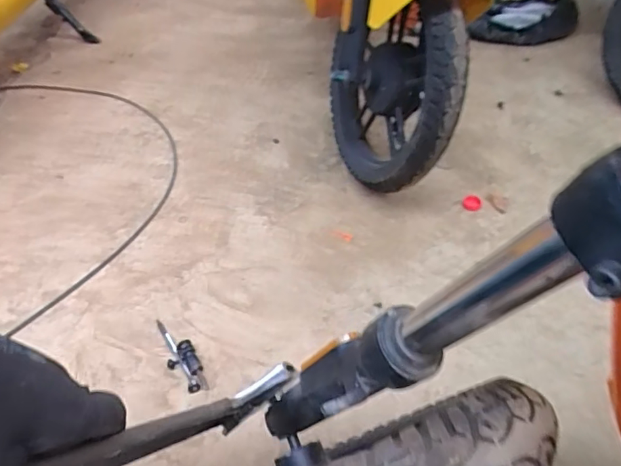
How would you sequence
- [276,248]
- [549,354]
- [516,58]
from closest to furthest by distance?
[549,354] < [276,248] < [516,58]

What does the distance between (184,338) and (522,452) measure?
1.824ft

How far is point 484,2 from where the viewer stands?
2.408 ft

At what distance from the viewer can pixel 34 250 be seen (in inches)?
35.51

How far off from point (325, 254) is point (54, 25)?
3.999ft

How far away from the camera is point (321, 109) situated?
116.2 cm

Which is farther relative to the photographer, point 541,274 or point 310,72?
point 310,72

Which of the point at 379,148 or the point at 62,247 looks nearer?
the point at 62,247

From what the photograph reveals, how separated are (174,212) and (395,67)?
1.553 ft

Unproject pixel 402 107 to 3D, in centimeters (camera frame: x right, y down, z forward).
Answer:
(15.8, -21.5, 86.7)

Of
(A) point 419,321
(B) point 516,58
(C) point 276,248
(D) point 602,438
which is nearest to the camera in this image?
(A) point 419,321

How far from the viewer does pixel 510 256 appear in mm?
217

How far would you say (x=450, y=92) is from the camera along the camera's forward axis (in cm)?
70.0

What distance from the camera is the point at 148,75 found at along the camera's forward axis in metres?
1.355

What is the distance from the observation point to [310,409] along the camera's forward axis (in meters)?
0.369

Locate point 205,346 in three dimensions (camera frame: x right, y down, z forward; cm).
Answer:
(-15.3, 16.6, 73.7)

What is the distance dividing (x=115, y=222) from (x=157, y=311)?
249 millimetres

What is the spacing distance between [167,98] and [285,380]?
101.9 centimetres

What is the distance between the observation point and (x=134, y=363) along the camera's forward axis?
725 millimetres

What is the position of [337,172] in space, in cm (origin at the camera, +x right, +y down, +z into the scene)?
(5.5, -12.2, 101.2)

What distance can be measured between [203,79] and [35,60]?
55.4cm

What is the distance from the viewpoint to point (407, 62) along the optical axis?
817 millimetres

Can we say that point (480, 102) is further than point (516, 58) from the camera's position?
No
